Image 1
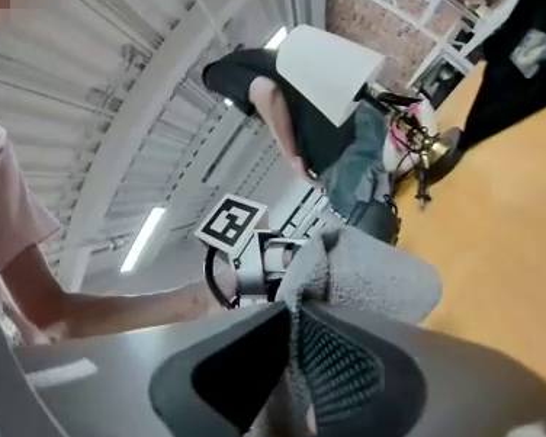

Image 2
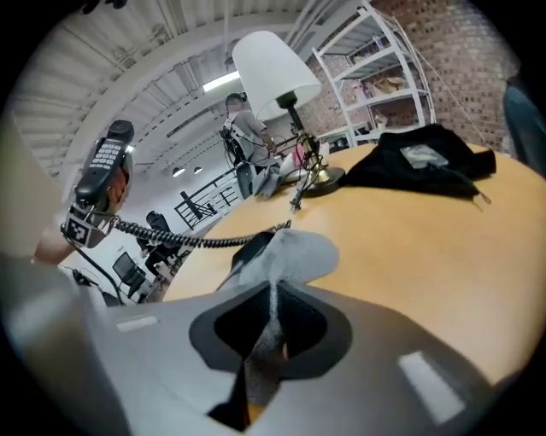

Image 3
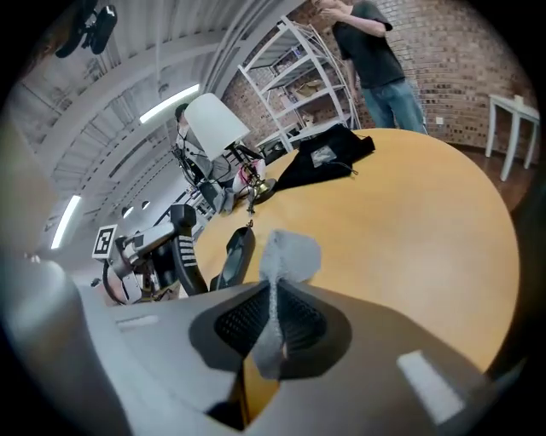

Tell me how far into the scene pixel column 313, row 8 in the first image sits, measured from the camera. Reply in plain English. Maybe 2.46 m.
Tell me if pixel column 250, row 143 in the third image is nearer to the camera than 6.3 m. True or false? true
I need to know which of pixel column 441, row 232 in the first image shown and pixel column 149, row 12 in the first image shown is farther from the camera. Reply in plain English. Pixel column 149, row 12 in the first image shown is the more distant one.
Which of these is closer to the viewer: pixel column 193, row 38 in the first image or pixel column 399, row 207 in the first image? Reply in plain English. Pixel column 399, row 207 in the first image is in front.
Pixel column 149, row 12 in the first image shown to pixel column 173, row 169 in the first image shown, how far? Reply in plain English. About 2.53 m apart.
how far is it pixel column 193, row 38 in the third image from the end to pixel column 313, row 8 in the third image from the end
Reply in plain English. It comes to 2.21 m.
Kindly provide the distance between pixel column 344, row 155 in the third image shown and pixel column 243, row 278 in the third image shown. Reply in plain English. The distance is about 0.42 m.
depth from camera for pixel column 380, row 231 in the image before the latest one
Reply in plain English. Estimated at 0.13 m.
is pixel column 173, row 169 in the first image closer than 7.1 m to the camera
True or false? true
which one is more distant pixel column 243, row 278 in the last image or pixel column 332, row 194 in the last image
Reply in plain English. Farther: pixel column 332, row 194 in the last image
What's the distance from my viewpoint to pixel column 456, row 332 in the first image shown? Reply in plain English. The camera is 0.14 m from pixel column 456, row 332 in the first image shown.
